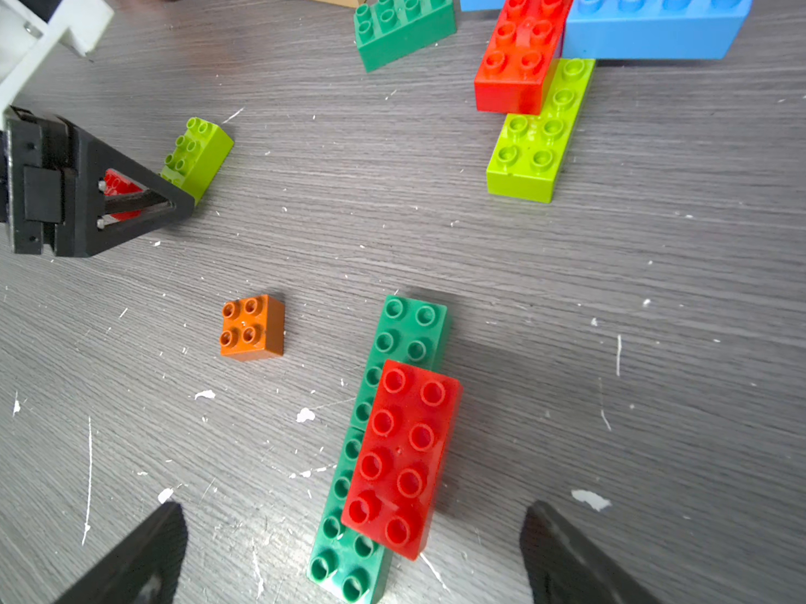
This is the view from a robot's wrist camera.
[request] the orange-brown square brick at (253, 318), width
Give it in cm. Format: JSON
[reply] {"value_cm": 3.6}
[request] teleop here, will the red lego brick at (388, 509) fit between the pads at 2cm open? Format: JSON
[reply] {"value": false}
[request] How much distance lies between the green brick at (534, 136) and the red lego brick at (388, 509), point to point? Give it in cm. Format: JSON
[reply] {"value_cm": 17.2}
[request] Say which is nearer to the lens: the red lego brick at (388, 509) or the orange-brown square brick at (253, 318). Format: JSON
[reply] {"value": "red lego brick"}
